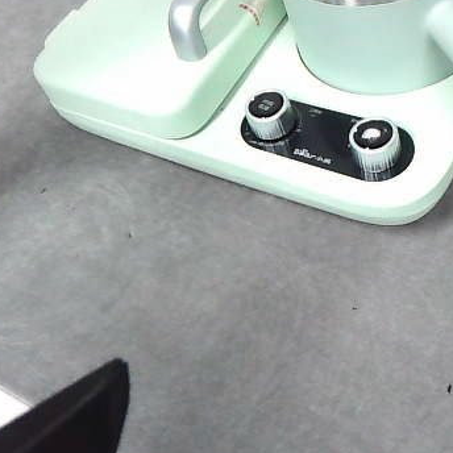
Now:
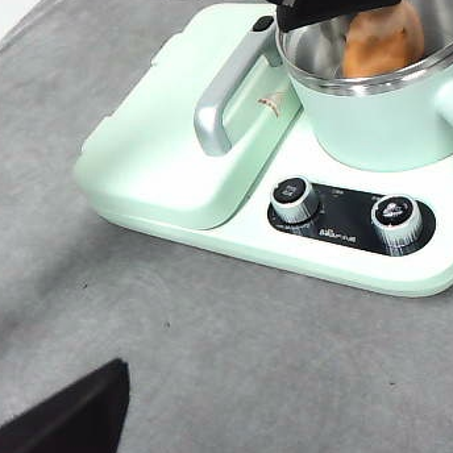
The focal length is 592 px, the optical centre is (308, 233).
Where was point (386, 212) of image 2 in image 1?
[364, 135]
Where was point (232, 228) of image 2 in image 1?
[202, 140]
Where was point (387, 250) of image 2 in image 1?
[362, 175]
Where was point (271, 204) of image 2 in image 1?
[246, 118]
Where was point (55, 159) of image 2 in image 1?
[16, 55]
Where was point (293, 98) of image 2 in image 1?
[277, 5]
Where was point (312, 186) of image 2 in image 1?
[290, 102]
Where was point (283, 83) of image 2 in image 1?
out of view
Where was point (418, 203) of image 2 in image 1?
[398, 129]
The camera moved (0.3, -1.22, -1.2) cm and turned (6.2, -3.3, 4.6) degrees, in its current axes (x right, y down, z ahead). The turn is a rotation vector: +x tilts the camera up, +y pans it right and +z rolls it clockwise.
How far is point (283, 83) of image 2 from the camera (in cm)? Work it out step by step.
In image 1: out of view, so can't triangulate
Depth by eye ≈ 51.1 cm
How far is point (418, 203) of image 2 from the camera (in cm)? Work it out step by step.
In image 1: (398, 129)
Lens distortion: small
With the camera's turn undone = (398, 129) rotated by (-6.2, 3.3, -4.6) degrees = (426, 185)
Shift in y = 185 - 203 = -18 px
Pixels from centre = 185 - 233 = -48 px
Depth = (focal length · move down - pixels from centre · move ahead) / shift = (592 · (-1.22) - (-48) · (-1.2)) / (-18) = (-722.24 - 57.6) / (-18) = -779.84 / (-18) = 43.3 cm
